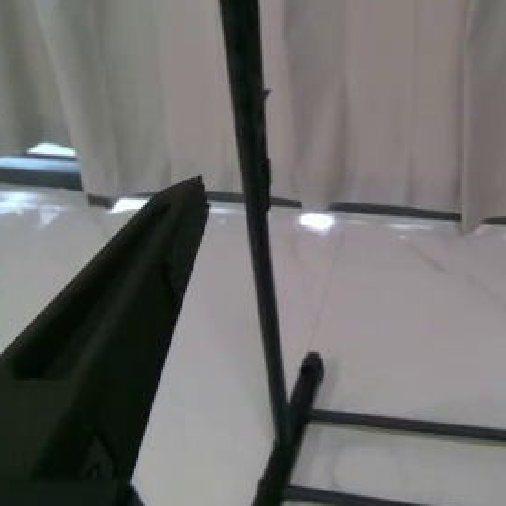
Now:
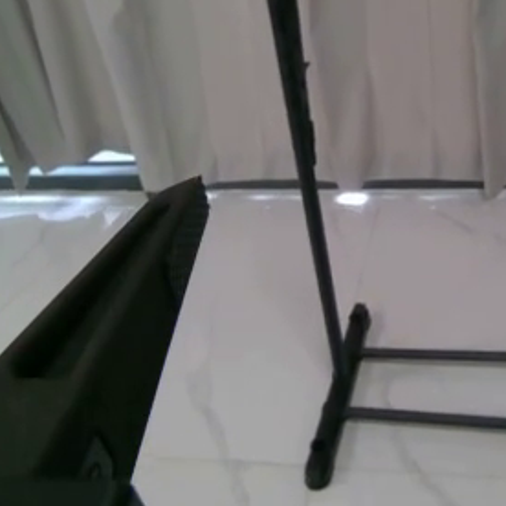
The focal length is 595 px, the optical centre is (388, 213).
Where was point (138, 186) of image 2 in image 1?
[78, 185]
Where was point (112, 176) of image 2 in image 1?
[51, 173]
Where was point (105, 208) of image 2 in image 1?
[41, 206]
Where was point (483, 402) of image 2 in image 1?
[443, 486]
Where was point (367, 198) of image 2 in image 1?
[333, 222]
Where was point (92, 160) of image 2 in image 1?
[30, 152]
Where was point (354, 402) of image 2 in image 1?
[296, 479]
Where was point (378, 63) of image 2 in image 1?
[357, 76]
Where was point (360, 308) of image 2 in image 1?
[313, 359]
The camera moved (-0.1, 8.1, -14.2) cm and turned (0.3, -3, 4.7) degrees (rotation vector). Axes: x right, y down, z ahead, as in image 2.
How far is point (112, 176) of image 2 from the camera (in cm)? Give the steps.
In image 1: (51, 173)
Lens distortion: small
Without the rotation = (51, 173) rotated by (-0.3, 3, -4.7) degrees = (89, 203)
Shift in y = 203 - 176 = 27 px
Pixels from centre = 203 - 213 = -10 px
Depth = (focal length · move down - pixels from centre · move ahead) / shift = (595 · 8.1 - (-10) · (-14.2)) / 27 = (4819.5 - 142) / 27 = 4677.5 / 27 = 173.2 cm
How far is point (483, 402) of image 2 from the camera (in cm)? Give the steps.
In image 1: (443, 486)
Lens distortion: small
Without the rotation = (443, 486) rotated by (-0.3, 3, -4.7) degrees = (497, 485)
Shift in y = 485 - 402 = 83 px
Pixels from centre = 485 - 213 = 272 px
Depth = (focal length · move down - pixels from centre · move ahead) / shift = (595 · 8.1 - 272 · (-14.2)) / 83 = (4819.5 - (-3862.4)) / 83 = 8681.9 / 83 = 104.6 cm
